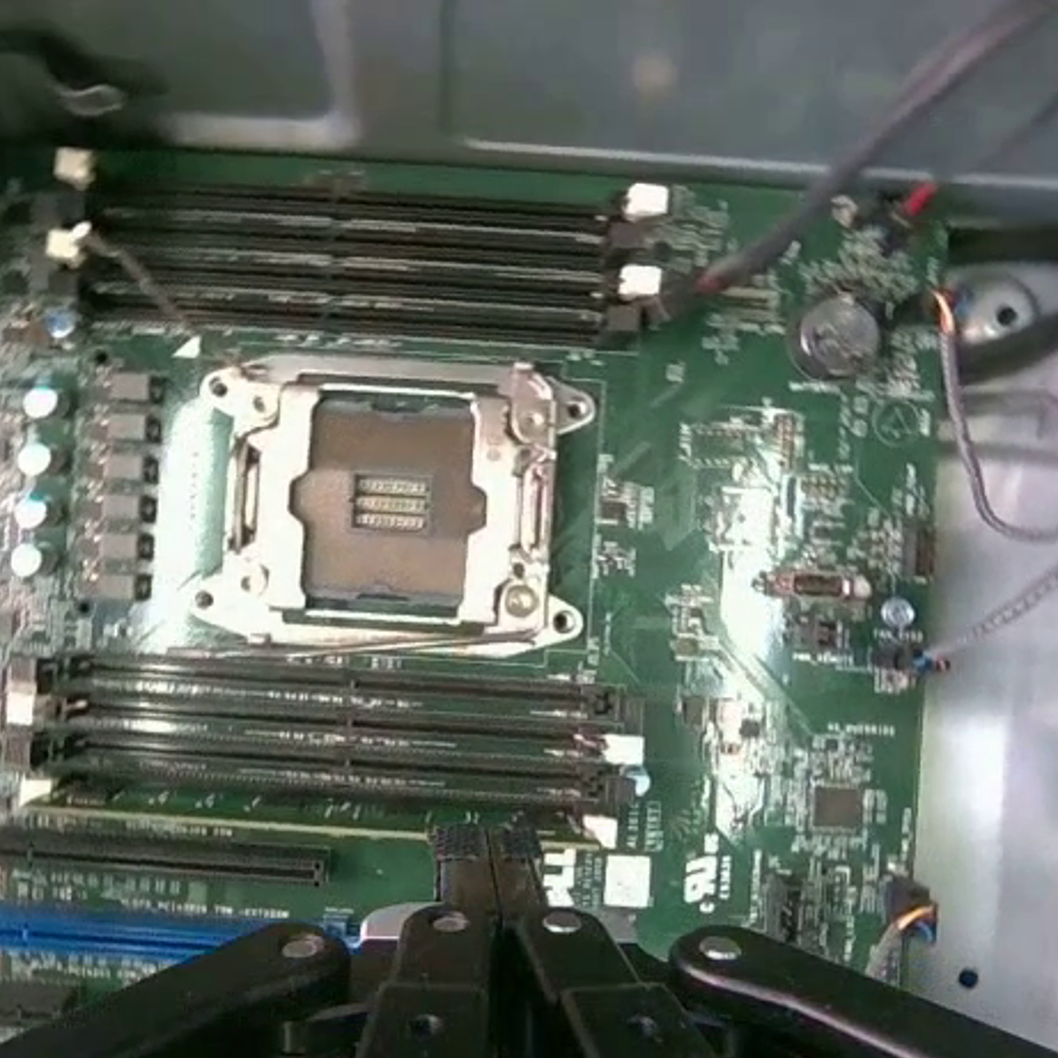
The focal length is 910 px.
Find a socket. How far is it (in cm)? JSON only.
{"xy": [389, 512], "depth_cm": 23.7}
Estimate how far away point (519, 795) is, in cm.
23.4
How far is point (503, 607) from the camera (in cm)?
23.4
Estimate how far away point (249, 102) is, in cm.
22.7
